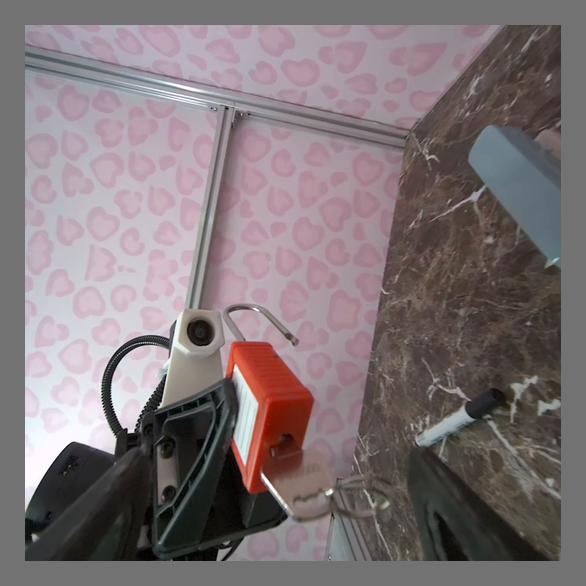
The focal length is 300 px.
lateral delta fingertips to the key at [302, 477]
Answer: right 1.0 centimeters
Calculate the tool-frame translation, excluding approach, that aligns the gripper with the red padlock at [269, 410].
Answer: left 0.1 centimeters and up 0.5 centimeters
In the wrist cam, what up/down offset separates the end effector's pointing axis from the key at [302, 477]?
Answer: down 1.0 centimeters
